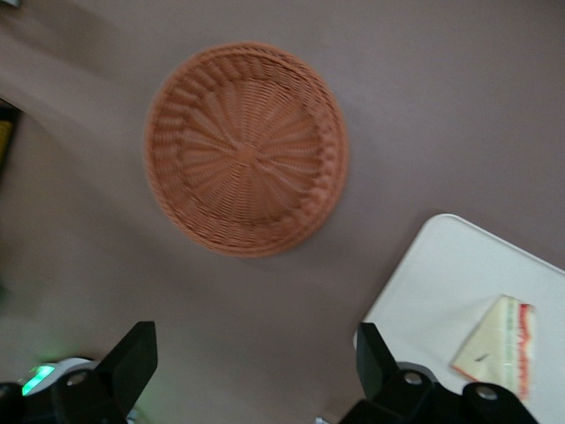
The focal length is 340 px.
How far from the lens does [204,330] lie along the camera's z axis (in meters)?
0.60

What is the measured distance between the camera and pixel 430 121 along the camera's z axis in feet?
1.57

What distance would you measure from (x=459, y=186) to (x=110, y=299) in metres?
0.61

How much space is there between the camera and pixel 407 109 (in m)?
0.48

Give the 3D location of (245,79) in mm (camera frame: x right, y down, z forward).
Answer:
(-57, -199, 495)

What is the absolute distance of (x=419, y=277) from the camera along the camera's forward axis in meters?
0.52

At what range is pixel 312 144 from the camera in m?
0.50

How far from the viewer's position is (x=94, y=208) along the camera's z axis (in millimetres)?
586

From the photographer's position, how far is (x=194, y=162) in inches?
20.90

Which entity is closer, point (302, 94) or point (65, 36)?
point (302, 94)

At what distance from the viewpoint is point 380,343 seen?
0.13m

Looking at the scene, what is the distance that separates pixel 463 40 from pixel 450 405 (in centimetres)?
49.9

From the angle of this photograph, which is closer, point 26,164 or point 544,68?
point 544,68

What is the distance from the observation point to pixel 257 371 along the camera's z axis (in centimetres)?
59.6

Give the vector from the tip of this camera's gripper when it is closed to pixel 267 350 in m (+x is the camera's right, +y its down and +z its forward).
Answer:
(-0.017, 0.176, 0.421)

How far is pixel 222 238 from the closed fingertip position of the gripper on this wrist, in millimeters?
361

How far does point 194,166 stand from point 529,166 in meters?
0.48

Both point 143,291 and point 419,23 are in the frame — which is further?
point 143,291

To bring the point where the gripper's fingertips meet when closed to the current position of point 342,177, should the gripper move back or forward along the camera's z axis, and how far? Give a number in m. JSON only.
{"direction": "forward", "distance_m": 0.295}

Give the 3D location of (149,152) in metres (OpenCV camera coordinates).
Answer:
(-0.196, -0.093, 0.495)

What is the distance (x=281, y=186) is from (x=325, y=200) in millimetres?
79

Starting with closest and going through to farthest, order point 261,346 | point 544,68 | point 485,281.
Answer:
point 544,68 < point 485,281 < point 261,346

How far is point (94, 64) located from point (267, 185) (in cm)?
33.9

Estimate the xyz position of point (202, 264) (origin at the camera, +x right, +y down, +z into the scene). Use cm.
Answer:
(-13.8, 8.0, 57.4)

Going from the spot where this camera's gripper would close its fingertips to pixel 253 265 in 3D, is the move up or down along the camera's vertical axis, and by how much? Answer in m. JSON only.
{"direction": "down", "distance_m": 0.027}

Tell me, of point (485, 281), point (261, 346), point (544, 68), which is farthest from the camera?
point (261, 346)

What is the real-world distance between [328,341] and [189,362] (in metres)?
0.26
